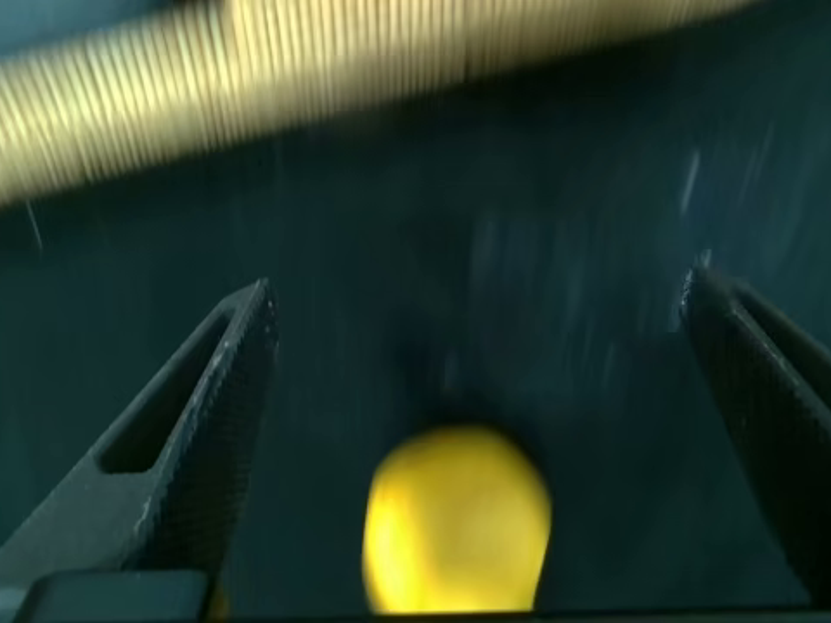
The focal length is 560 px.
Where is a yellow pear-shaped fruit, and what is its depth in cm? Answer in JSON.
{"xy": [457, 520], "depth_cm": 18.0}
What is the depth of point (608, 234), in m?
0.217
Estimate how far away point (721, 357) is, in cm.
10.2
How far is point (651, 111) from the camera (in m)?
0.210
